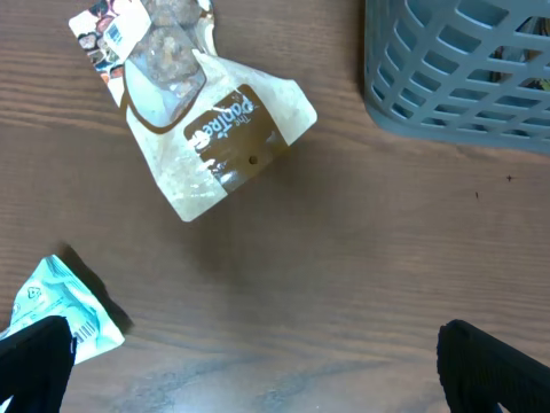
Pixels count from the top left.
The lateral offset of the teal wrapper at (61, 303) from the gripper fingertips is 0.139m left.
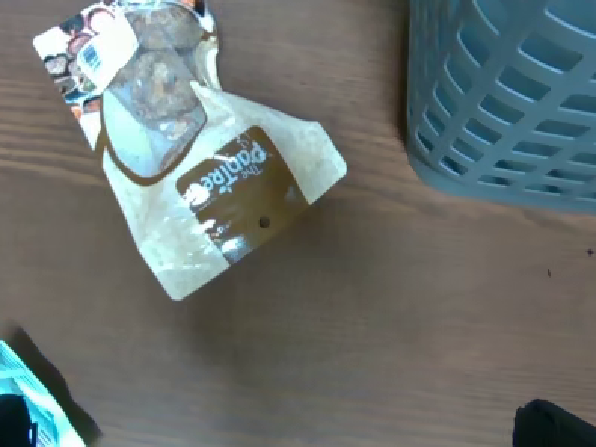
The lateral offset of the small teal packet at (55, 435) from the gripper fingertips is 0.122m left.
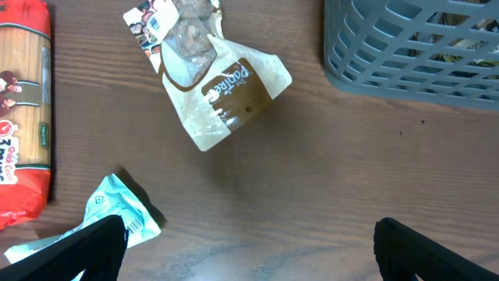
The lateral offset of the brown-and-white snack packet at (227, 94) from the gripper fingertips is 0.029m left.
